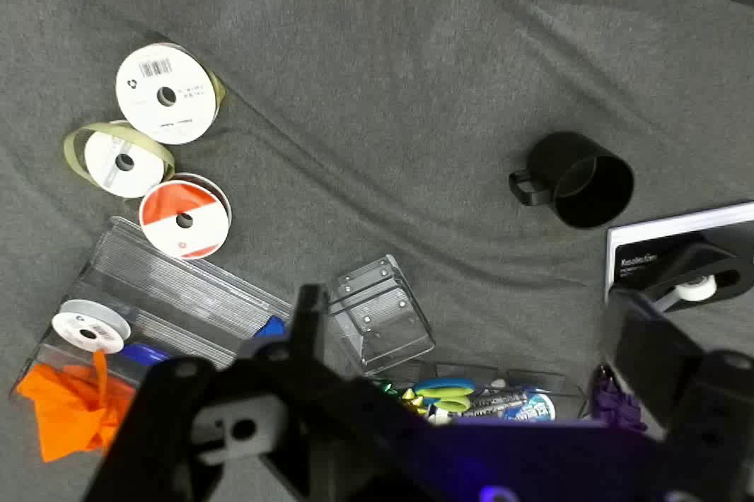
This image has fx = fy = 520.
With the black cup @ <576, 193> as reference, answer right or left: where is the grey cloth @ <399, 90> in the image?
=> left
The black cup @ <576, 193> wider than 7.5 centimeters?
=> yes
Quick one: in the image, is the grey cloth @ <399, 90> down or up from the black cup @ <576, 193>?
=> up
